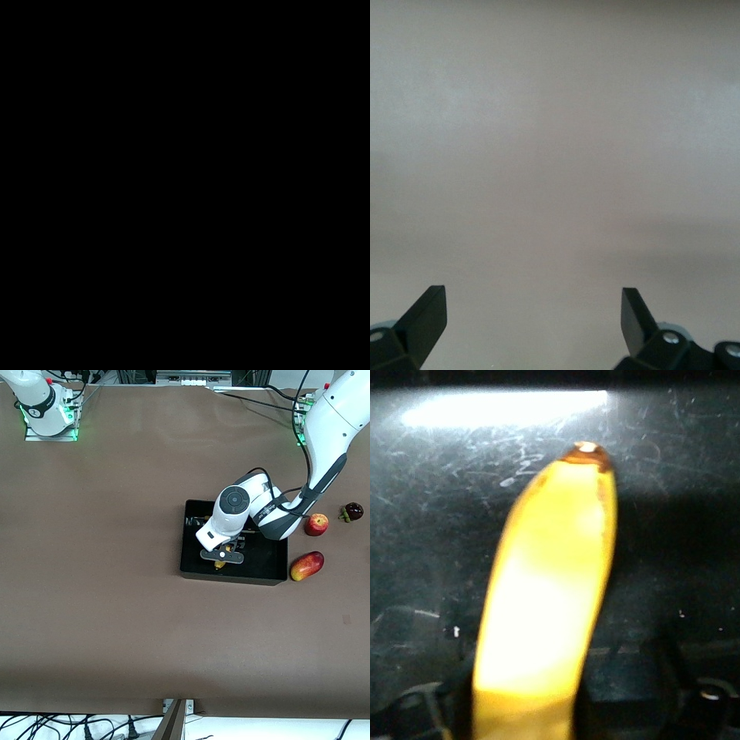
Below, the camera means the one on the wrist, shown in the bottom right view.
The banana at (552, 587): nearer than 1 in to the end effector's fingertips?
No
